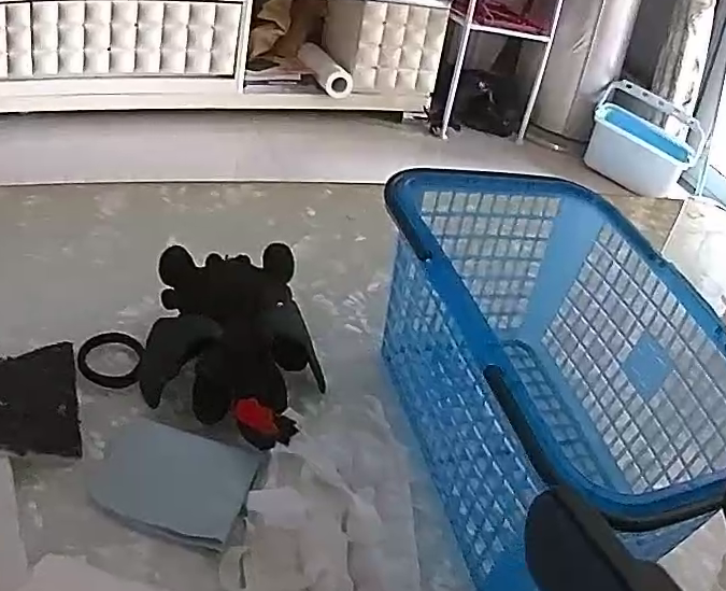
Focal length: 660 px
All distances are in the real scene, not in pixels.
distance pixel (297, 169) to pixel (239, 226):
1.057m
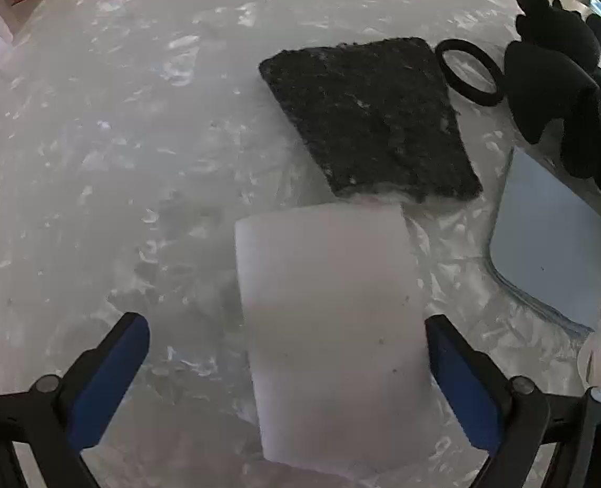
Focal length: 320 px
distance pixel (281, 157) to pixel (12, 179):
0.150m
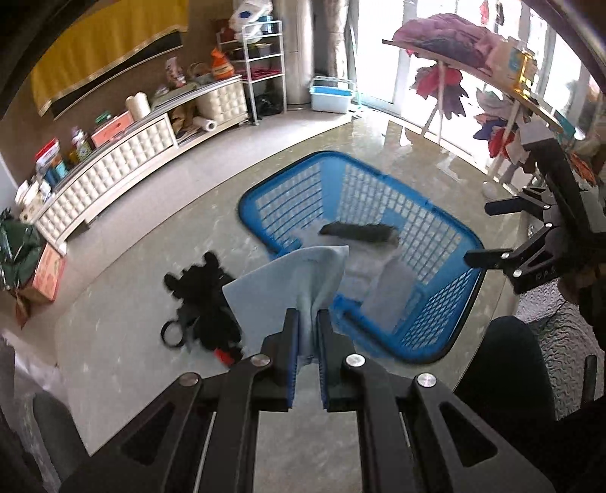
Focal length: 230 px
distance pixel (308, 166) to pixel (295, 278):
0.217m
